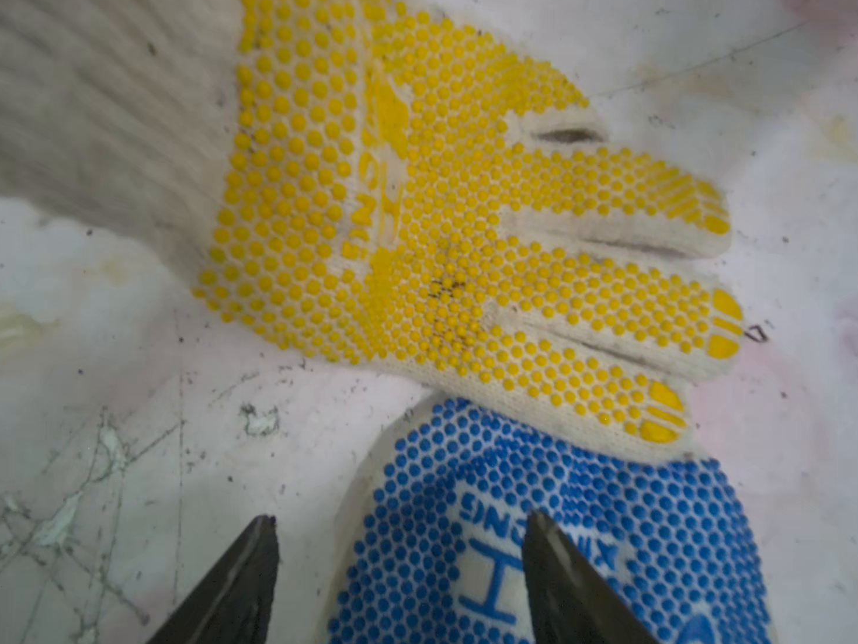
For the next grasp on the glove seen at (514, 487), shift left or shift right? right
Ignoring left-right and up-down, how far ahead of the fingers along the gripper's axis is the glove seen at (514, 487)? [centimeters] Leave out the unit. 2.0
